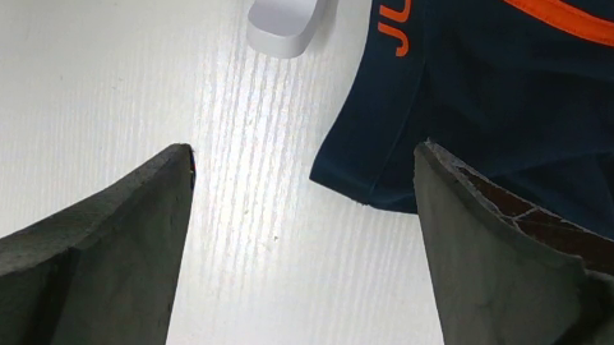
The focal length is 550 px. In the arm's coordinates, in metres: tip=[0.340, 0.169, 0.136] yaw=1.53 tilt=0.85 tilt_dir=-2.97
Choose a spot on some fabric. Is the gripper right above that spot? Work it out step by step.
Fabric: at (612, 19)
Going straight down, the gripper lands at: (358, 113)
Offset right in the image ≈ 0.102 m
Offset up in the image ≈ 0.041 m
Image right, in the arm's axes = (cos(yaw), sin(yaw)) = (cos(1.53), sin(1.53)) = (0.041, 0.999)
Image up, in the arm's axes = (-sin(yaw), cos(yaw)) = (-0.999, 0.041)
Move = offset right * image right + offset up * image up = 0.102 * (0.041, 0.999) + 0.041 * (-0.999, 0.041) = (-0.037, 0.104) m
Target = tip + move = (0.340, 0.169) + (-0.037, 0.104) = (0.303, 0.273) m
Distance to move = sqrt((-0.037)^2 + 0.104^2) = 0.110 m
Lined up (within 0.02 m)? 0.110 >= 0.02, so no
